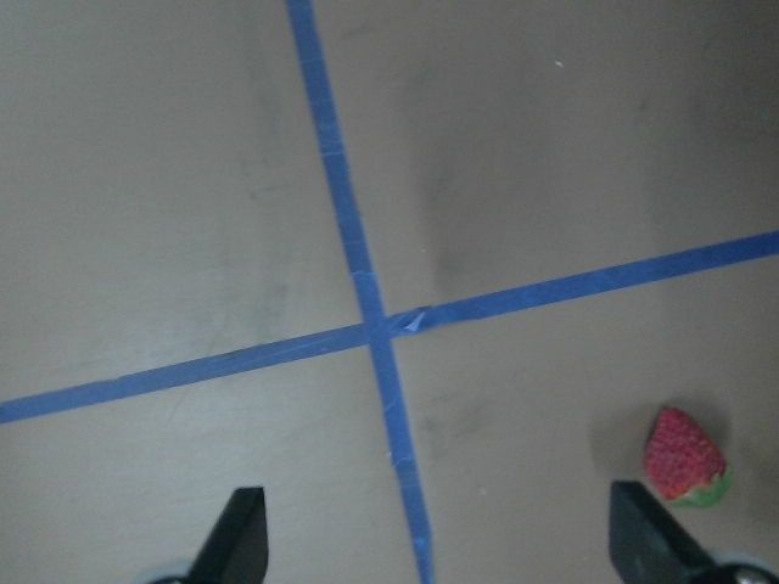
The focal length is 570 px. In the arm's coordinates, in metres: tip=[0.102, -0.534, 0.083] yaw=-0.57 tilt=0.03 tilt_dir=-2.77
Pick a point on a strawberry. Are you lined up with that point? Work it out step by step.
Strawberry: pixel (685, 465)
Spot straight below the gripper: (424, 398)
Gap right in the picture ≈ 0.103 m
Gap up in the picture ≈ -0.021 m
Picture right, in the arm's axes = (cos(yaw), sin(yaw)) = (cos(-0.57), sin(-0.57)) = (0.842, -0.540)
Picture up, in the arm's axes = (-sin(yaw), cos(yaw)) = (0.540, 0.842)
Move = gap right * picture right + gap up * picture up = 0.103 * (0.842, -0.540) + (-0.021) * (0.540, 0.842) = (0.075, -0.073) m
Target = tip + move = (0.102, -0.534) + (0.075, -0.073) = (0.177, -0.607) m
Length of the move = sqrt(0.075^2 + (-0.073)^2) = 0.105 m
Lined up (within 0.02 m)? 0.105 >= 0.02, so no
